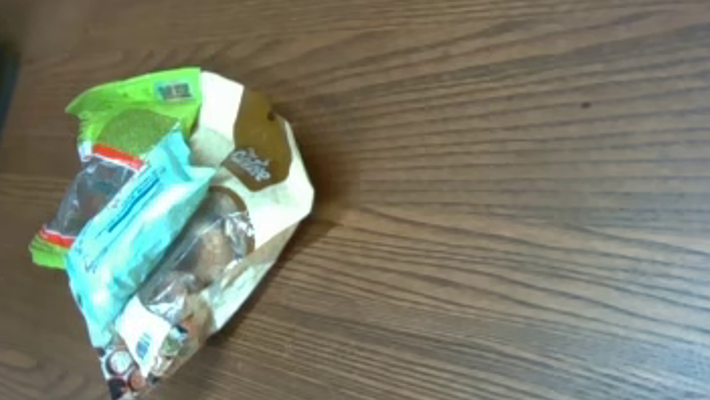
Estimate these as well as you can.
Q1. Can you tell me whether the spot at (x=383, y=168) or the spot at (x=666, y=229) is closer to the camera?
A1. The spot at (x=666, y=229).

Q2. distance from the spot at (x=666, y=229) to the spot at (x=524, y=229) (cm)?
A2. 7.1 centimeters.

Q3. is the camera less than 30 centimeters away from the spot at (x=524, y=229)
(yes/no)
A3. No.

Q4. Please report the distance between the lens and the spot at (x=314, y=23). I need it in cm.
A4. 48.6 centimeters.

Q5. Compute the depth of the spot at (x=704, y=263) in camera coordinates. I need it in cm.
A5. 30.8 centimeters.

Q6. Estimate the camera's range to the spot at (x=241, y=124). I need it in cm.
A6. 46.9 centimeters.

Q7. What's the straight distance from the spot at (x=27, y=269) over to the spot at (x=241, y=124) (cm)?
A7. 28.4 centimeters.

